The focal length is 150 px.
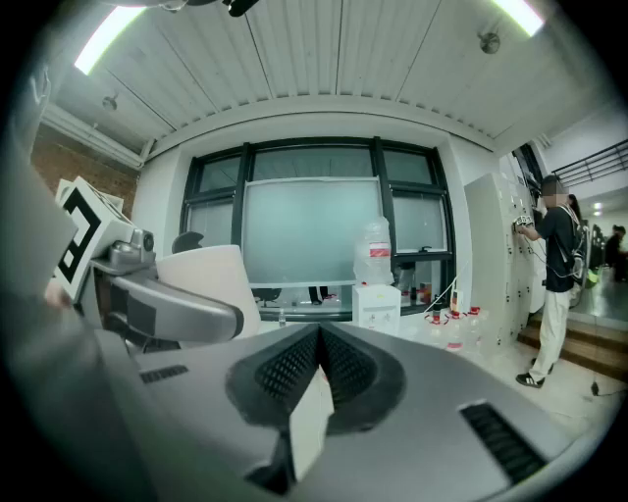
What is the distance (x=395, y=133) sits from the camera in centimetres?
142.1

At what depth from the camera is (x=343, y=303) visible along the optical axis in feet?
5.273

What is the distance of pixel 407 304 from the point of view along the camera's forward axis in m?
1.664

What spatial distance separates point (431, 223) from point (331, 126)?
5.395 ft

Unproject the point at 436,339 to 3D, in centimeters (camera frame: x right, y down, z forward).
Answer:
(93.1, 70.7, 87.2)

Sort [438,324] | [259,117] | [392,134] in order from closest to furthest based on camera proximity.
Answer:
[438,324] → [259,117] → [392,134]

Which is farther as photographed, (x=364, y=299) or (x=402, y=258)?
(x=402, y=258)

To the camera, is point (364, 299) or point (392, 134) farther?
point (392, 134)

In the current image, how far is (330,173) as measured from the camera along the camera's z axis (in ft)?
5.496

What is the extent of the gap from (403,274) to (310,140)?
2.046 meters

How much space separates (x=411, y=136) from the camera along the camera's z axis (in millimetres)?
1416

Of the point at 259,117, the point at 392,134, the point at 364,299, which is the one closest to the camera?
the point at 364,299

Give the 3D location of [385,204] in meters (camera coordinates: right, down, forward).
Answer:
(0.729, -0.491, 1.483)

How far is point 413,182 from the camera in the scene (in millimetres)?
1465

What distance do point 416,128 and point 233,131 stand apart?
219.9 cm

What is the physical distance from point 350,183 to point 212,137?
184.4 centimetres

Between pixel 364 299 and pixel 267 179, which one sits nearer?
pixel 364 299

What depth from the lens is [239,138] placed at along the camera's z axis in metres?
1.491

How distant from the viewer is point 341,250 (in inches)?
61.52

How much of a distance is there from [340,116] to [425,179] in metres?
1.349

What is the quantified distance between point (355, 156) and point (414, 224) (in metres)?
1.106

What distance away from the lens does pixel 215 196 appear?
1546 millimetres

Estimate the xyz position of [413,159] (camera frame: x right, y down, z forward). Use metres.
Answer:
(1.316, -1.244, 1.638)
